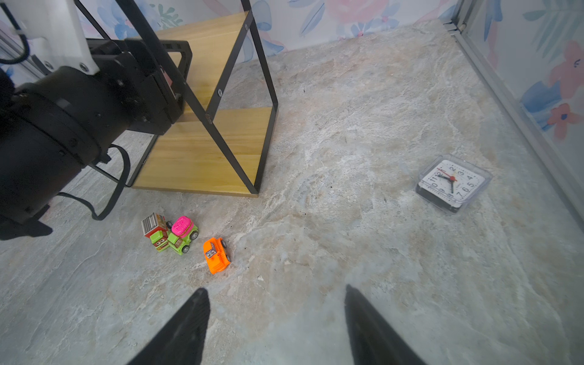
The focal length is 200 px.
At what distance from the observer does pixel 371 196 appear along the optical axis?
305mm

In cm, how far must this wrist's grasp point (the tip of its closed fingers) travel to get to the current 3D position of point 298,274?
19.7

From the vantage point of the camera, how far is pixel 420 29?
460 mm

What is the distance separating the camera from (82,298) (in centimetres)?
33.8

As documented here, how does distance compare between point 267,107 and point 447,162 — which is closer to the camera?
point 447,162

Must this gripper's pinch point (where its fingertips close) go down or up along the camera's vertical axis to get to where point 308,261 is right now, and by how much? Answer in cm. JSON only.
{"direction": "down", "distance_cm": 5.2}

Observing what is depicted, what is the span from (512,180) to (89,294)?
64.8 cm

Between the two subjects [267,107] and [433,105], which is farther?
[267,107]

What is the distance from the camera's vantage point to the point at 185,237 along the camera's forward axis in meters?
0.326

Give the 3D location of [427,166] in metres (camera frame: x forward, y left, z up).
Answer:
(0.305, -0.225, 0.021)

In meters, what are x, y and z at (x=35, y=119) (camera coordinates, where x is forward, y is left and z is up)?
(0.132, 0.155, 0.038)

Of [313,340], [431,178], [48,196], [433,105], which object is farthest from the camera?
[433,105]

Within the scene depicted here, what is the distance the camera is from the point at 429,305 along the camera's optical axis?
0.229 m

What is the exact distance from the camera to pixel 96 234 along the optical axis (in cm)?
39.8

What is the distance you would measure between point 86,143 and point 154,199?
0.905ft

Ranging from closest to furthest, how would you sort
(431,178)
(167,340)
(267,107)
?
(167,340), (431,178), (267,107)

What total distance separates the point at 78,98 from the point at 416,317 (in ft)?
1.205

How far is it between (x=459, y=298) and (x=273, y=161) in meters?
0.302

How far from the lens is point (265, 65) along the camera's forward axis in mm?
366

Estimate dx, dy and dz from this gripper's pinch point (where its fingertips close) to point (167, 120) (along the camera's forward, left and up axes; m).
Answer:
(0.100, 0.102, 0.105)

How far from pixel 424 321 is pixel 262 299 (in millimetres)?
188

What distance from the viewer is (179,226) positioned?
319mm

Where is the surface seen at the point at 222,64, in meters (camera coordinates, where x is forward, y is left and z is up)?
(0.243, 0.064, 0.129)

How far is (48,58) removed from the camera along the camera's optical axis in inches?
6.29

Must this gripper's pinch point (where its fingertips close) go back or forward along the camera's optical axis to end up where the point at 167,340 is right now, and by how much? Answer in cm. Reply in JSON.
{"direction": "back", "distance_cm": 3.0}

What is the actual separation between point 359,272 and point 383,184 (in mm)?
127

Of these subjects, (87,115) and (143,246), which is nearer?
(87,115)
